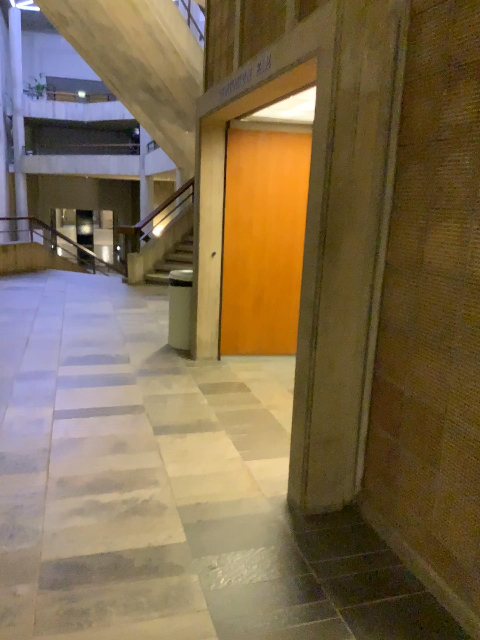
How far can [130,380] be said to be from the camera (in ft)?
13.5

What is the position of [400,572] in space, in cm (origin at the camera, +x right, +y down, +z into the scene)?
(65, 105, 216)

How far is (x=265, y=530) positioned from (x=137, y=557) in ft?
1.87

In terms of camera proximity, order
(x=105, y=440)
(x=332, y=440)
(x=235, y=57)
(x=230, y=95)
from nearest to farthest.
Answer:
(x=332, y=440), (x=105, y=440), (x=230, y=95), (x=235, y=57)

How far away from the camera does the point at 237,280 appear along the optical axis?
15.6 ft

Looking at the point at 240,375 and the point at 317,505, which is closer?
the point at 317,505

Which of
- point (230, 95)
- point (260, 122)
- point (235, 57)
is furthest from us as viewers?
point (260, 122)

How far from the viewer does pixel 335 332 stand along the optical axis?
238cm

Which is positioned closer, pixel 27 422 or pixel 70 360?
pixel 27 422

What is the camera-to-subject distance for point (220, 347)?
4.82 metres

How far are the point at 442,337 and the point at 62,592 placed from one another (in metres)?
1.69

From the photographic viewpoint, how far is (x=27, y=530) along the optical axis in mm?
2273

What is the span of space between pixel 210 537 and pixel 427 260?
1.48 metres

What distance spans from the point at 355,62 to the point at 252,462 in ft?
6.75

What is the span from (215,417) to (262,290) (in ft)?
5.26

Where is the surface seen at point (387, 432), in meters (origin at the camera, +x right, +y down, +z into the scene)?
(0.67, 0.54, 2.40)

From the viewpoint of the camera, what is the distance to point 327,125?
7.08 feet

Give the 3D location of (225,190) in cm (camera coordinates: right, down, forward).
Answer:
(-12, -105, 456)

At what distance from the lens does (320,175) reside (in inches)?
86.7

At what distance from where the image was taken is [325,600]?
6.49ft

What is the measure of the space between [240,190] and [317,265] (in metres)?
2.45

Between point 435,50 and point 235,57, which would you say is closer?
point 435,50

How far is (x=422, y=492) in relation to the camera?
7.07 feet
